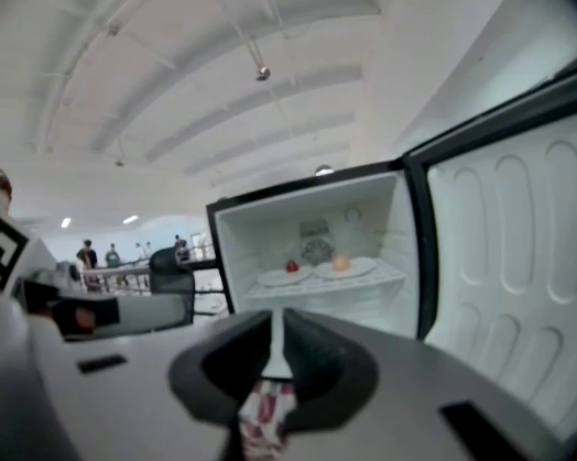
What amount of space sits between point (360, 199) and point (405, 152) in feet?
0.673

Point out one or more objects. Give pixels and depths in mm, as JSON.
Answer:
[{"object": "egg", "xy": [344, 269], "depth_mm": 391}]

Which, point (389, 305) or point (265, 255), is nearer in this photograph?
point (389, 305)

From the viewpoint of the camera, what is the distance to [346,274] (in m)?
0.366

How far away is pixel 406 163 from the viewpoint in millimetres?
226

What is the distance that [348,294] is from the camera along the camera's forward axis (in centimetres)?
49.4

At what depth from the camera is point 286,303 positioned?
53.1 cm

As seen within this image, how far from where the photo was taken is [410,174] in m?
0.223

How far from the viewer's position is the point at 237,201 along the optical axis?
31.4 centimetres

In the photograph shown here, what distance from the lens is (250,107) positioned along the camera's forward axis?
2.782m

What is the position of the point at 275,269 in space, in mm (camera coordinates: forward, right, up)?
(519, -40, -123)

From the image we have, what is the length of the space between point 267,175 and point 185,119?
7.903 ft

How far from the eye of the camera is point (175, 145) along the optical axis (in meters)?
3.132

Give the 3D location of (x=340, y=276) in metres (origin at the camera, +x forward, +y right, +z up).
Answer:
(0.358, 0.118, -0.103)

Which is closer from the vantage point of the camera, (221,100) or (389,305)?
(389,305)

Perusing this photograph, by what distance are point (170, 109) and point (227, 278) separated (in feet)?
12.095

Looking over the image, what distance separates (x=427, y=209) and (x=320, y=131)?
4.080 meters

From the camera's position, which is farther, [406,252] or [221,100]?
[221,100]
